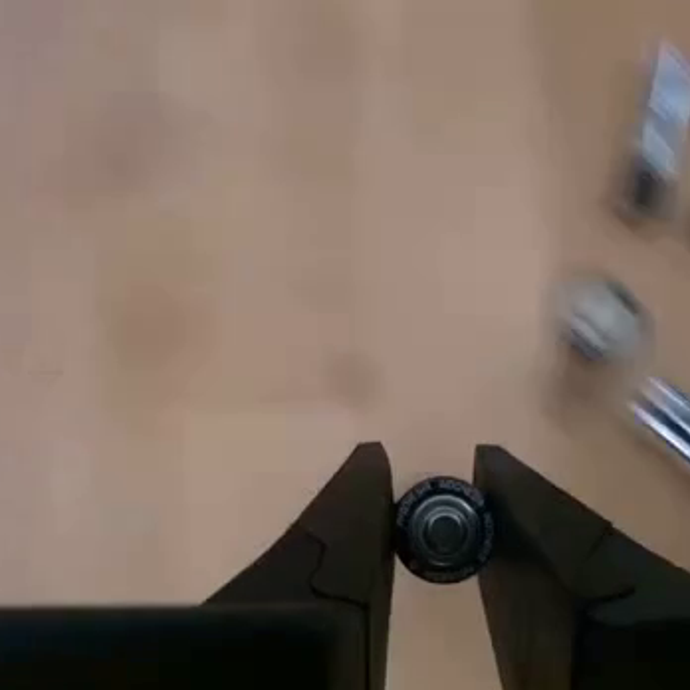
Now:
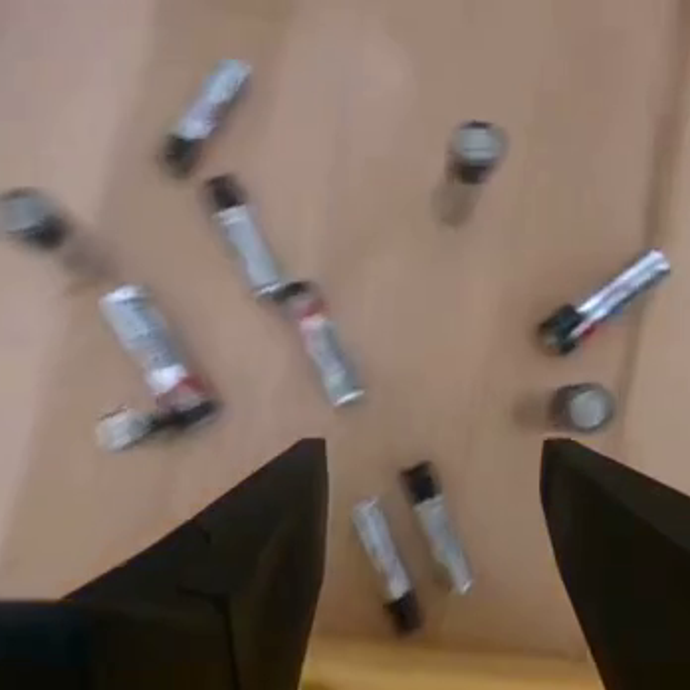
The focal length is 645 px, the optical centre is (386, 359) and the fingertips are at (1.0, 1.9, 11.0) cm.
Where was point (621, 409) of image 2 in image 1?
out of view
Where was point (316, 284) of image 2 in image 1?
out of view
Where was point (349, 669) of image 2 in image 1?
out of view
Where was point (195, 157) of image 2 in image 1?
[662, 195]
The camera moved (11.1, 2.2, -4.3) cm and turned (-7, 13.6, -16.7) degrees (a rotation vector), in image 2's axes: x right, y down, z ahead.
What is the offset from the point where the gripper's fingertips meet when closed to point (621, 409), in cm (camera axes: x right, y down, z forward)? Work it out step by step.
In image 1: out of view, so can't triangulate
Estimated depth ≈ 21.1 cm
Right of the camera = (x - centre x) · depth / focal length = (621 - 386) · 21.1 / 645 = 7.7 cm
Down from the camera = (y - centre y) · depth / focal length = (409 - 359) · 21.1 / 645 = 1.6 cm
Offset = (right, down, depth) - fingertips = (7.7, 1.6, 21.1) - (1.0, 1.9, 11.0) = (6.7, -0.3, 10.1) cm
Between the fingers? no
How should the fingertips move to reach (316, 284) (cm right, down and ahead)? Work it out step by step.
In image 1: out of view, so can't triangulate
Estimated depth ≈ 20.5 cm
Right of the camera = (x - centre x) · depth / focal length = (316 - 386) · 20.5 / 645 = -2.2 cm
Down from the camera = (y - centre y) · depth / focal length = (284 - 359) · 20.5 / 645 = -2.4 cm
Offset = (right, down, depth) - fingertips = (-2.2, -2.4, 20.5) - (1.0, 1.9, 11.0) = (-3.2, -4.3, 9.5) cm
Between the fingers? no
